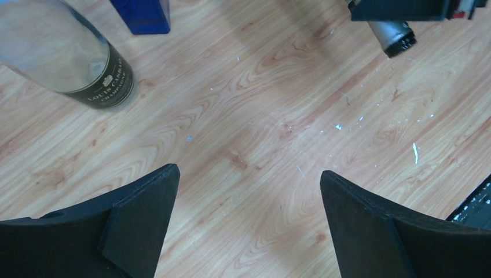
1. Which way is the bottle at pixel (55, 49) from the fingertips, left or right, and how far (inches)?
Left 7 inches
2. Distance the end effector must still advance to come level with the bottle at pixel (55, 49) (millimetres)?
110 millimetres
